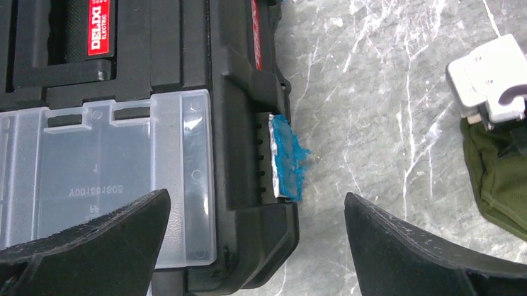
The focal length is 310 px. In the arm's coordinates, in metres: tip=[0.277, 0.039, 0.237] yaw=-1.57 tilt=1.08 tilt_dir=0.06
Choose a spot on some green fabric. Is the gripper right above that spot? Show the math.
Green fabric: at (520, 183)
Where the gripper would land: (270, 205)
Gap right in the image ≈ 0.261 m
Gap up in the image ≈ 0.032 m
Image right, in the arm's axes = (cos(yaw), sin(yaw)) = (cos(-1.57), sin(-1.57)) = (0.001, -1.000)
Image up, in the arm's axes = (-sin(yaw), cos(yaw)) = (1.000, 0.001)
Move = gap right * image right + gap up * image up = 0.261 * (0.001, -1.000) + 0.032 * (1.000, 0.001) = (0.032, -0.261) m
Goal = tip + move = (0.277, 0.039) + (0.032, -0.261) = (0.309, -0.222) m
Length of the move = sqrt(0.032^2 + (-0.261)^2) = 0.263 m
Lined up (within 0.02 m)? 0.263 >= 0.02, so no
